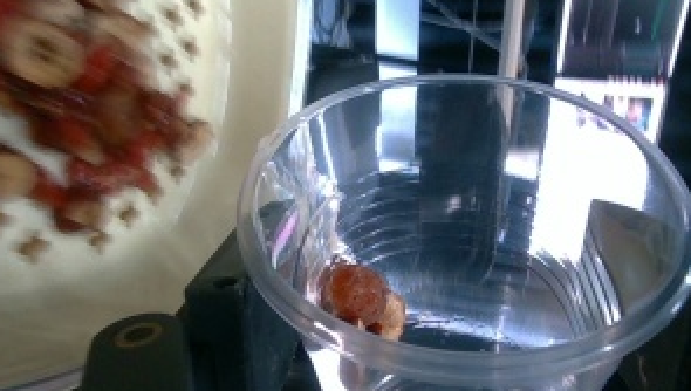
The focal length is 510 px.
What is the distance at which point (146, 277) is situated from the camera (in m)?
0.150

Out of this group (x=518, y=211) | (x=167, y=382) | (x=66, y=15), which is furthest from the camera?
(x=518, y=211)

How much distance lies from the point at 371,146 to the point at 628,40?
1.849m

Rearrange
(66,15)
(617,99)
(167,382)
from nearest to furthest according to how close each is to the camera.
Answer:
(167,382) → (66,15) → (617,99)

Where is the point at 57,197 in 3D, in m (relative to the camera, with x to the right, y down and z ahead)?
(-0.064, 0.001, 0.120)

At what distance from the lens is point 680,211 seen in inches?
2.89

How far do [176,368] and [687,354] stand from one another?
0.070 meters

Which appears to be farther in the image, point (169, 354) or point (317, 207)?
point (317, 207)

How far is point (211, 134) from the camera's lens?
0.163 meters

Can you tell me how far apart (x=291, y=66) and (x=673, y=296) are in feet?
0.448

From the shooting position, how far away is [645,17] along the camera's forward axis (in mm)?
1592

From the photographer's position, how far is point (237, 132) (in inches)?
6.73

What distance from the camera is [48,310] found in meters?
0.121

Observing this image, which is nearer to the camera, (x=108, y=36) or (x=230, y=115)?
(x=108, y=36)

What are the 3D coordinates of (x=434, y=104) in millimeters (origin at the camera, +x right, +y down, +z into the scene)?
(21, -21, 119)

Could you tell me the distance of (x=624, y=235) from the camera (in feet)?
0.291

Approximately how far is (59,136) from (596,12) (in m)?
1.837

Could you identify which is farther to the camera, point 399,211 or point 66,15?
point 399,211

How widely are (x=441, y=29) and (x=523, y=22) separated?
44.3 centimetres

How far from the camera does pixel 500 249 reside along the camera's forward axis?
0.142 m

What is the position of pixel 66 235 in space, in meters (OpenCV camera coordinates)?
(-0.065, 0.010, 0.126)

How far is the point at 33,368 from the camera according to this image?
0.105 metres
